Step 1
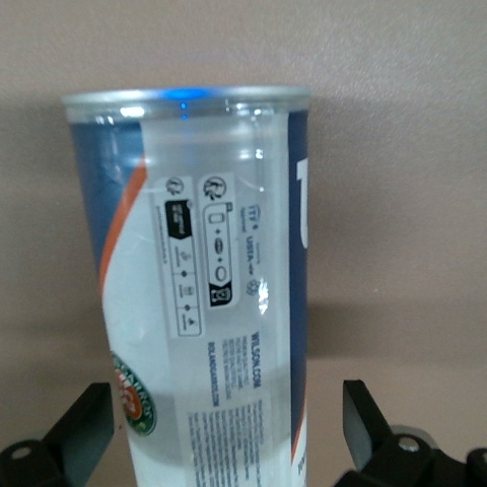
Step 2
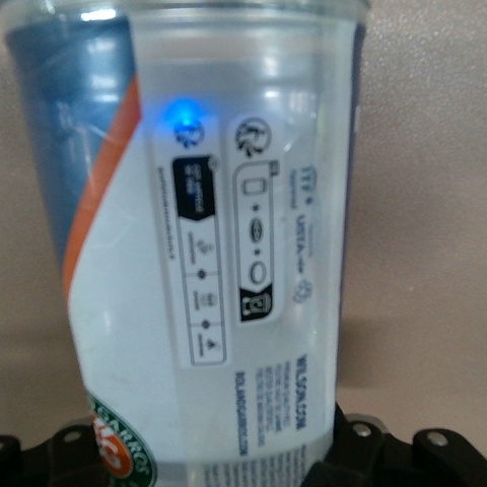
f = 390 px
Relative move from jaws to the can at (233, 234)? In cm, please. 0.6 cm to the right, 7.2 cm up, 8.4 cm back
